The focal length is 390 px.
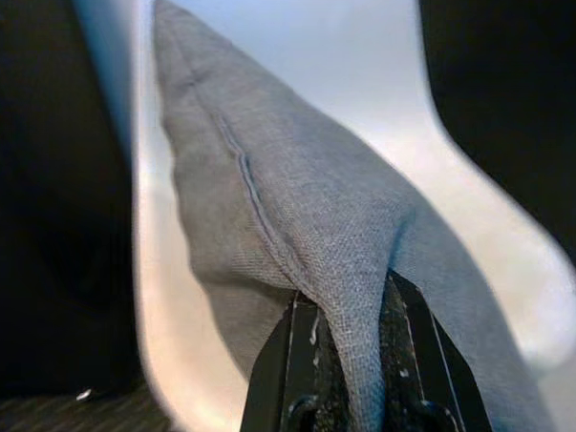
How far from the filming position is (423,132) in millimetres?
537

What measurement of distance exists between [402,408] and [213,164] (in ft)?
0.47

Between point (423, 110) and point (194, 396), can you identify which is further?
point (423, 110)

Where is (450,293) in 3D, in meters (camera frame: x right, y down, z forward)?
(0.058, 0.028, 0.140)

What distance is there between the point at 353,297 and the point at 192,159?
0.486 ft

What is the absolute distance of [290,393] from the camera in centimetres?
6.8

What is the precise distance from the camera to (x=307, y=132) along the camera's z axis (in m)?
0.17

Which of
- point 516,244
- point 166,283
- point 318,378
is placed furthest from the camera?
point 516,244

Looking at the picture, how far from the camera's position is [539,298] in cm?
38.8

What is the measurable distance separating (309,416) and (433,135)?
52.8 centimetres

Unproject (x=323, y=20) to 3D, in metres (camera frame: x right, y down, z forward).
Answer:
(0.044, -0.242, 0.489)

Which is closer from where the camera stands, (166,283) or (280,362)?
(280,362)

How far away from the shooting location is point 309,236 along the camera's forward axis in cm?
10.1

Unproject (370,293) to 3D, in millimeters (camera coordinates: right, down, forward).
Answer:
(18, 17, 87)

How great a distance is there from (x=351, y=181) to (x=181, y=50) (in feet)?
0.54

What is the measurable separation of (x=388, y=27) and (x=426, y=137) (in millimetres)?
151

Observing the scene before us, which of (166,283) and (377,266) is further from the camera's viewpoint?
(166,283)

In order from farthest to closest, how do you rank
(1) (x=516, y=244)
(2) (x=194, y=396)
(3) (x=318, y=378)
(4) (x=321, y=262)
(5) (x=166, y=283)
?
(1) (x=516, y=244), (5) (x=166, y=283), (2) (x=194, y=396), (4) (x=321, y=262), (3) (x=318, y=378)

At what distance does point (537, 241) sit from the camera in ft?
1.41

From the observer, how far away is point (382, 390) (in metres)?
0.07

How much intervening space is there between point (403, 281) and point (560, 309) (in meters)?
0.38

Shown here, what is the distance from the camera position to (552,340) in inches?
14.31

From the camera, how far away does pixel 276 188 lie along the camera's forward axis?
13.0 cm
